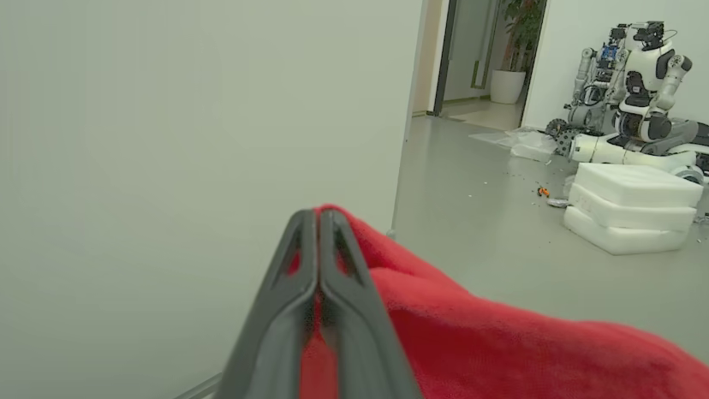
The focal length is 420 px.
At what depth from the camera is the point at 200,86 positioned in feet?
2.04

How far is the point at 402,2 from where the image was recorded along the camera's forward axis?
94.3 cm

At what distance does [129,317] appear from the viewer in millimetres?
638

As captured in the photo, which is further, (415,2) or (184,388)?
(415,2)

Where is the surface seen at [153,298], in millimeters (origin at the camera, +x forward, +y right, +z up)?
(662, -334, -165)

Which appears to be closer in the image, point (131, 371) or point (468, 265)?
point (131, 371)

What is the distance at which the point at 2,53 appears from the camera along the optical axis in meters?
0.42

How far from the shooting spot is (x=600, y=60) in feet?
11.09

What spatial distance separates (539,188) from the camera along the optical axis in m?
2.51

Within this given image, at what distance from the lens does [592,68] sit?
140.81 inches

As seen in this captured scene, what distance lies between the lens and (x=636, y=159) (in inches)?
99.01

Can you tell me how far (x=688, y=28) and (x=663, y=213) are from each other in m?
2.23

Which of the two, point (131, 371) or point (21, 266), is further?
point (131, 371)

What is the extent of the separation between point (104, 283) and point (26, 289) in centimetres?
10.3

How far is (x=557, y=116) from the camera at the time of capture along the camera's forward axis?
13.026ft

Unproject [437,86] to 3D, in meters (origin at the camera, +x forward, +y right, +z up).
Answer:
(4.487, 0.855, 1.173)

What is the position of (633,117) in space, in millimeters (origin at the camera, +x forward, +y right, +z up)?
(2557, 1582, 468)

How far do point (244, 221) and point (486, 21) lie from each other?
4900 millimetres

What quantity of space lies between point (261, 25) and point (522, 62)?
5004 mm

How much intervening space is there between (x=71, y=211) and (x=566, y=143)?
335.5cm

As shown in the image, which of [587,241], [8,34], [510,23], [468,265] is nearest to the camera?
[8,34]

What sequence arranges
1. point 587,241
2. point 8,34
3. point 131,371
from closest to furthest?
point 8,34
point 131,371
point 587,241

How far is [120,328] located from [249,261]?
26.2cm
